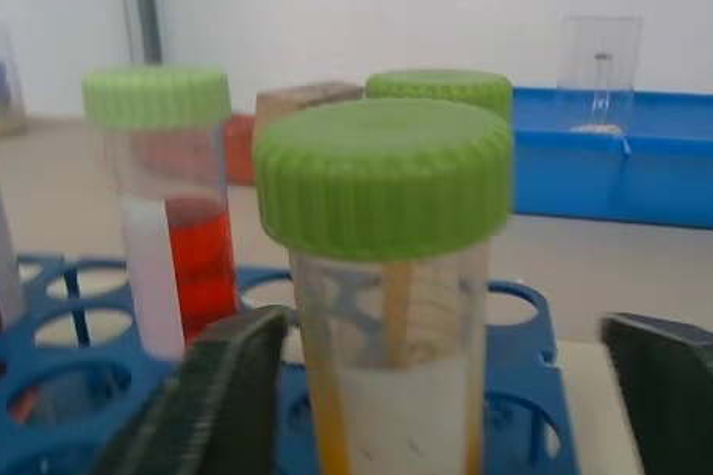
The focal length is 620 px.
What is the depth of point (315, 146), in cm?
7.5
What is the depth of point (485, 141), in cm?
7.8
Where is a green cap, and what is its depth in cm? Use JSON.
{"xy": [366, 178], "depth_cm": 7.0}
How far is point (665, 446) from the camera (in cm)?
8.3
